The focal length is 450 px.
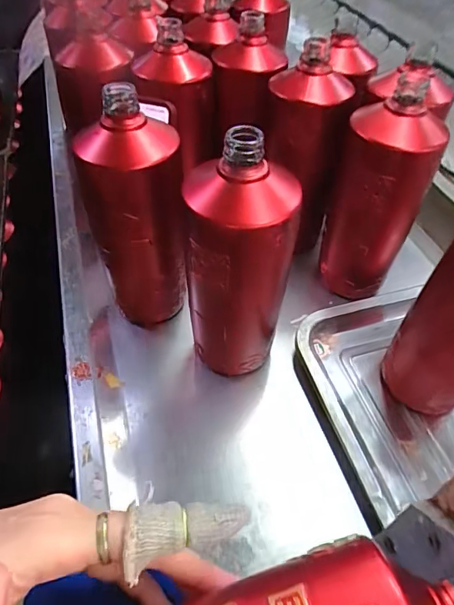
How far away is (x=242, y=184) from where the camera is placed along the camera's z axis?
285 millimetres

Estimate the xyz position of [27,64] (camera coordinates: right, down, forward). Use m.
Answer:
(-0.438, -0.523, 0.991)

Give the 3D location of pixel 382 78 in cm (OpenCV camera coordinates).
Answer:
(15.9, -22.9, 46.2)

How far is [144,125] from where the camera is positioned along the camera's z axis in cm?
33.6

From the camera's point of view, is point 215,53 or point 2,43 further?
point 2,43

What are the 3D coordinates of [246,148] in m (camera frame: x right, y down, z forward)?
(0.012, -0.095, 0.280)

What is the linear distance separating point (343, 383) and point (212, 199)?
0.772 ft

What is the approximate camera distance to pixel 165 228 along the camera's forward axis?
1.177 ft

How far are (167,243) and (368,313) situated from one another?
8.39 inches

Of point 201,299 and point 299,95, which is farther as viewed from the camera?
point 299,95

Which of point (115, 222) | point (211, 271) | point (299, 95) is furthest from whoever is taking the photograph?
point (299, 95)

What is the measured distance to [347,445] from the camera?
35.7cm

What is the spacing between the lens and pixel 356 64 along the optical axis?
0.50m

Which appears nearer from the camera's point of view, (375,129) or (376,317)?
(375,129)

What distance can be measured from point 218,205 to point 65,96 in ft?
1.36

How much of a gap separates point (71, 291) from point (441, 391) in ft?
1.21

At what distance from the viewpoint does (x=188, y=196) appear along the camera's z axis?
0.31m

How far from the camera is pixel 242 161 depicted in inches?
11.22

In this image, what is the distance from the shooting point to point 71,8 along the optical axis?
517 mm

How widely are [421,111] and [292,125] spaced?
0.378 feet

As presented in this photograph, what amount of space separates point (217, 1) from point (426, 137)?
0.33 meters

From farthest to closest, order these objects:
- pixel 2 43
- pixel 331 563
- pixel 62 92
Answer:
pixel 2 43 > pixel 62 92 > pixel 331 563

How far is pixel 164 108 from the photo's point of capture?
17.05 inches
